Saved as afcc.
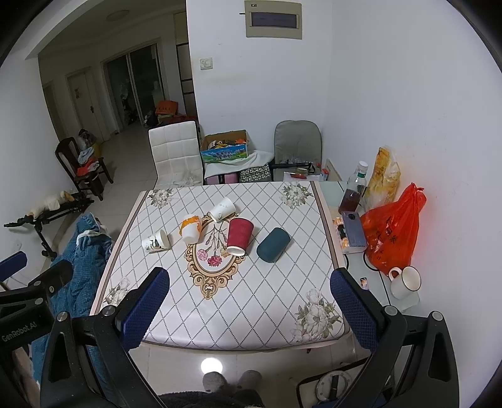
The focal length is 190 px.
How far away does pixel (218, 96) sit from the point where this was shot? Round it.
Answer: about 1.30 m
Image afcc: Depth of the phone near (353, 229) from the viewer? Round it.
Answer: about 0.64 m
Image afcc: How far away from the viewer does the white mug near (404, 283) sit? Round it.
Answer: about 0.45 m
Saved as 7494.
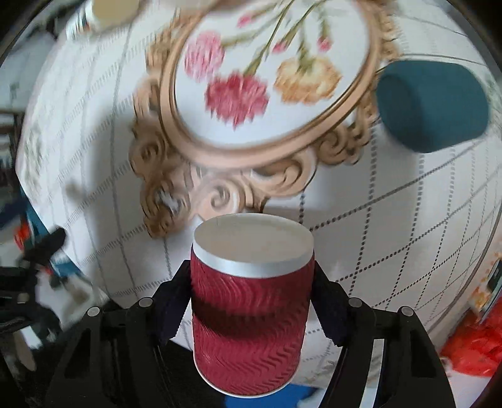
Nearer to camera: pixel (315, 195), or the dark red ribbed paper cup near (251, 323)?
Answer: the dark red ribbed paper cup near (251, 323)
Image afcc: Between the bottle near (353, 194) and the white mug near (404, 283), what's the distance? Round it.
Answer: about 0.40 m
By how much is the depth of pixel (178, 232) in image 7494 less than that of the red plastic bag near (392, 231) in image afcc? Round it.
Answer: 0.34 m
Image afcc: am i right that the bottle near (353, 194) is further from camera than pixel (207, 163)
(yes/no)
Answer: no
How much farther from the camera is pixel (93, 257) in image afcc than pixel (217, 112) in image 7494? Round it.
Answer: 0.77 m
